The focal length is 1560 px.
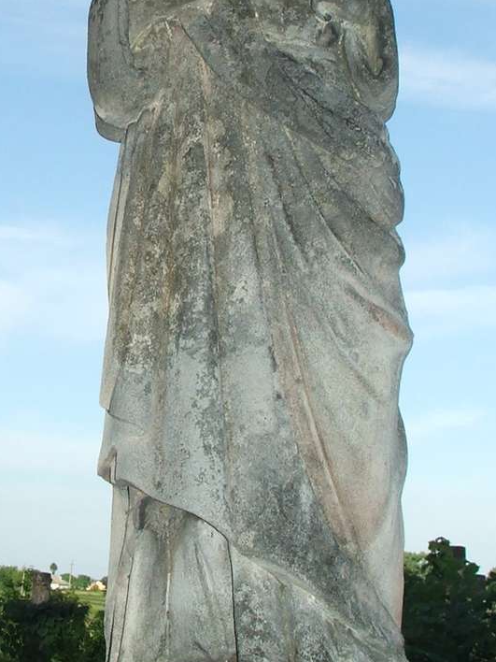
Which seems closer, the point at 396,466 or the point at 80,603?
the point at 396,466

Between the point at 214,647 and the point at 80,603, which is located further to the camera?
the point at 80,603

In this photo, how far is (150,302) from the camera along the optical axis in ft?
14.8

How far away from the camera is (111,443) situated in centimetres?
445

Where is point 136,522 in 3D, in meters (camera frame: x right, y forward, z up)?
(-0.31, 4.44, -0.54)

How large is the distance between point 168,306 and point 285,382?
0.41 metres

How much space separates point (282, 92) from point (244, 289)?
63cm

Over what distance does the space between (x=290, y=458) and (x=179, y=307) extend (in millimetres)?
537

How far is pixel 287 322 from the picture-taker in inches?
176

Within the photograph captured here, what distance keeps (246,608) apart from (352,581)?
1.02 ft

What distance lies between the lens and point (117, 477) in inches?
175

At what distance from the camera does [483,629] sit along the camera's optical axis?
13.2 m

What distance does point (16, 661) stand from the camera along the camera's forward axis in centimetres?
1873

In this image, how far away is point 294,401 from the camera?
443 centimetres

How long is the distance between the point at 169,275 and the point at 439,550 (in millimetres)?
9965

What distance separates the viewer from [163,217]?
4598mm

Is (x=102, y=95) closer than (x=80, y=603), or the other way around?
(x=102, y=95)

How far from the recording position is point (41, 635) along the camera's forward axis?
18799 mm

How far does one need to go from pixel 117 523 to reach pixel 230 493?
405mm

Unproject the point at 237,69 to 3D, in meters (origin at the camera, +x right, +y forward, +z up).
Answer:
(-0.03, 4.65, 0.78)

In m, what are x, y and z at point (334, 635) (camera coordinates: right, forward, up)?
(0.24, 4.29, -0.83)
